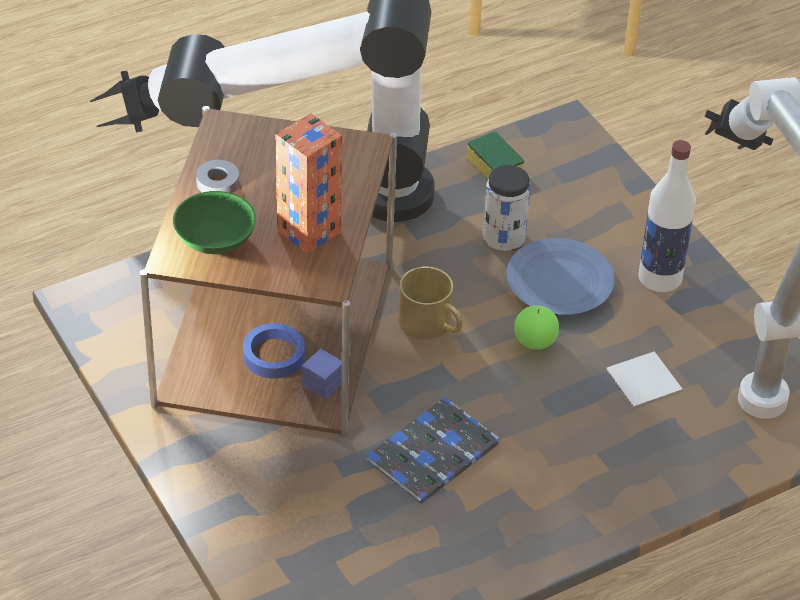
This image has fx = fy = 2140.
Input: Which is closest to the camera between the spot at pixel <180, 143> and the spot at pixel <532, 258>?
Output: spot at pixel <532, 258>
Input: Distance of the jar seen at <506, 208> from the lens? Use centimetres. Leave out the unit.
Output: 367
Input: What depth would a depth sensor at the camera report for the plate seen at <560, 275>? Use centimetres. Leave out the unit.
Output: 370
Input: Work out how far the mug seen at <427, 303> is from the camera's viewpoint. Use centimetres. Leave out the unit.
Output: 353
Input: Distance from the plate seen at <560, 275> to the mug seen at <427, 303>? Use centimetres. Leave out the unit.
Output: 29
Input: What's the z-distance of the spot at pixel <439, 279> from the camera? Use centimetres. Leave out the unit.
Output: 360
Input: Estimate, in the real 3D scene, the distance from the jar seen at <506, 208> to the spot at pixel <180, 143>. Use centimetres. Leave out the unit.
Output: 144
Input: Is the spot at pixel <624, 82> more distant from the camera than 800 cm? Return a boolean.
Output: False
